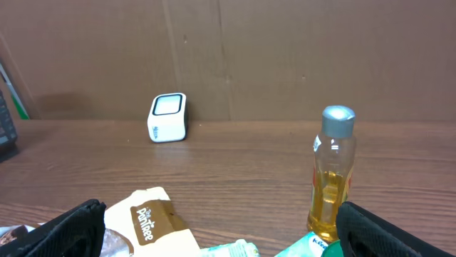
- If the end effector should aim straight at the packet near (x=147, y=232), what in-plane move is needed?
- Lining up the fingers on the packet near (x=147, y=232) means moving them 10.3cm left and 17.9cm down.
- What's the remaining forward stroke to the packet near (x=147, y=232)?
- Along the tool axis, the packet near (x=147, y=232) sits beyond the tool tip by 14.4cm.
